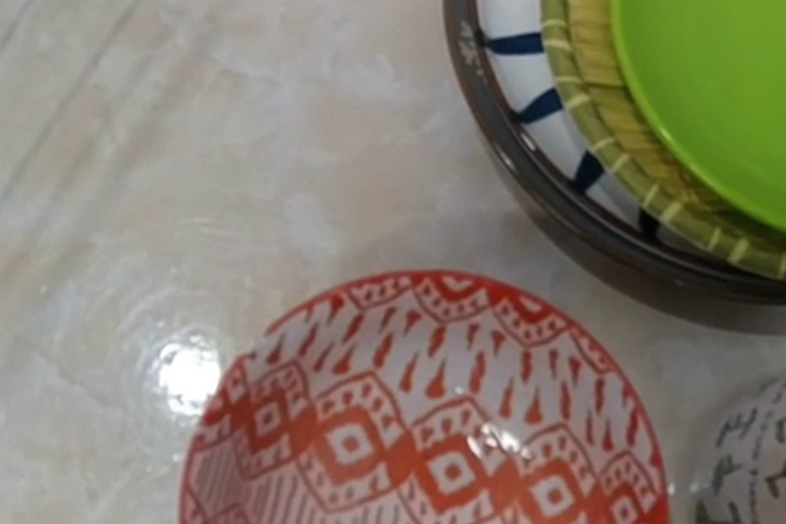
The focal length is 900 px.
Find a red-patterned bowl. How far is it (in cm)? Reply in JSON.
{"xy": [423, 429], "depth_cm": 25.3}
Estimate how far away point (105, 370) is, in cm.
26.1
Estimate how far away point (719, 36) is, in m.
0.288
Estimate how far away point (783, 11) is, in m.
0.296
